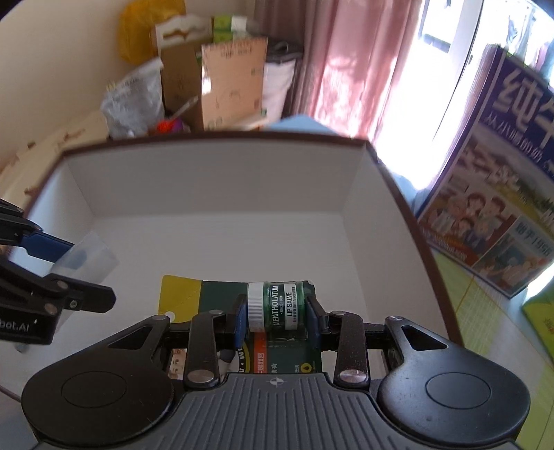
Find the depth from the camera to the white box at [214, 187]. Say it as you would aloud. twenty-seven centimetres
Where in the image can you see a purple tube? can't see any purple tube
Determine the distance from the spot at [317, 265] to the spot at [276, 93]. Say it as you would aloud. one hundred twenty-two centimetres
